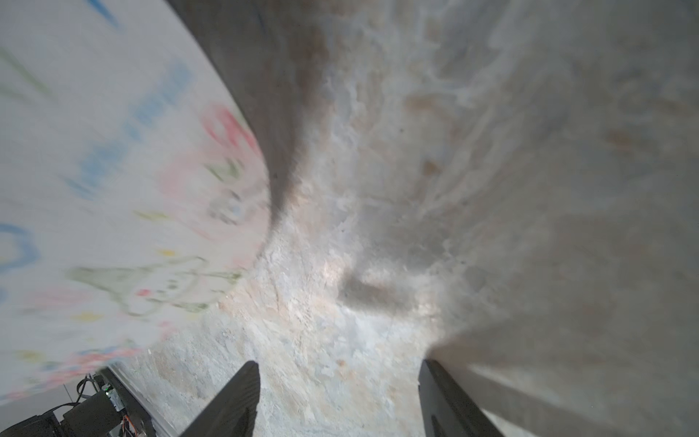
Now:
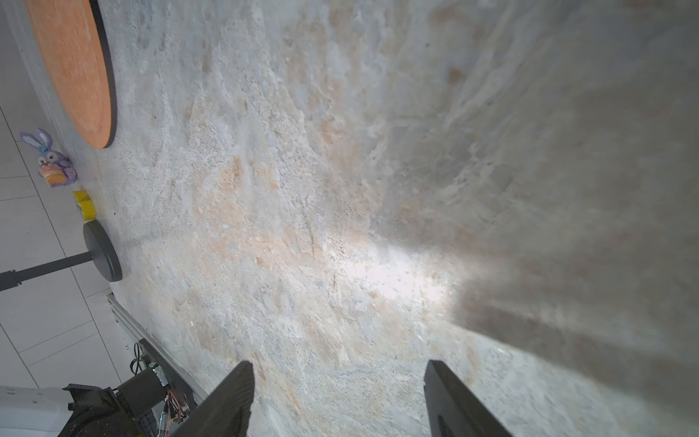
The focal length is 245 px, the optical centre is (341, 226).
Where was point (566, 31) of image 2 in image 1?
[545, 150]
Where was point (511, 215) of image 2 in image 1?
[483, 316]
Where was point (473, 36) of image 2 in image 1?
[450, 132]
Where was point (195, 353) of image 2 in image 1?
[154, 380]
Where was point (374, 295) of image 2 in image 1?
[341, 363]
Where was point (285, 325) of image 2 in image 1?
hidden
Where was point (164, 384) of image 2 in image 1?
[118, 408]
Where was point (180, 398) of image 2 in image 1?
[136, 424]
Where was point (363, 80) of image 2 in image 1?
[333, 150]
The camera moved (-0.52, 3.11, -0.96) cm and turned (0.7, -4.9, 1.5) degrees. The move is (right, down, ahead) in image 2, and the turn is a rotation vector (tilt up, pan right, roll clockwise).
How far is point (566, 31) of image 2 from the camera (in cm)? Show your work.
In image 1: (545, 150)
Lens distortion: small, but non-square pixels can throw off triangulation
Estimated depth ≈ 6.7 cm
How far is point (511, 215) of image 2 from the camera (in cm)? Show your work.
In image 1: (483, 316)
Lens distortion: small
Without the rotation = (483, 316) rotated by (-0.7, 4.9, -1.5) degrees = (516, 320)
Shift in y = 320 − 215 = 105 px
Pixels from centre = 320 − 226 = 94 px
Depth = (focal length × move down − pixels from centre × move ahead) ÷ shift = (245 × 3.11 − 94 × (-0.96)) ÷ 105 = (761.95 − (-90.24)) ÷ 105 = 852.19 ÷ 105 = 8.1 cm
